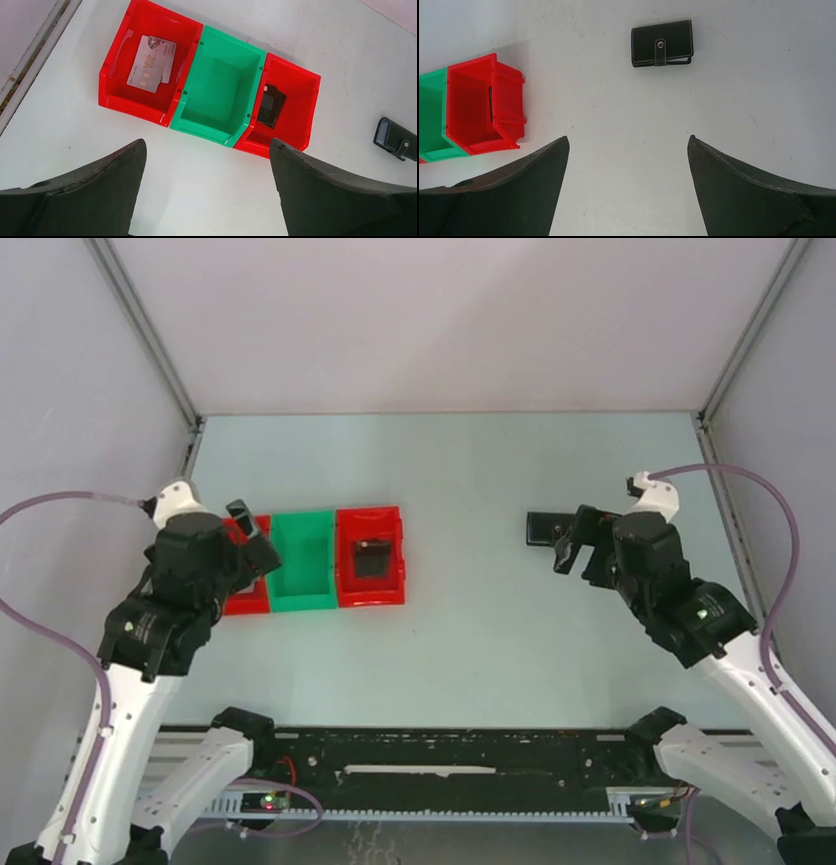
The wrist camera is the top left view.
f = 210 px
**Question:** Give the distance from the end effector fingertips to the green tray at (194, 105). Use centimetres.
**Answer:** 27.0 cm from the fingertips.

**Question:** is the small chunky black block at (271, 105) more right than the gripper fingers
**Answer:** Yes.

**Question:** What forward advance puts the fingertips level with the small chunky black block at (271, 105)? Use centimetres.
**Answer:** 22.8 cm along the approach axis.

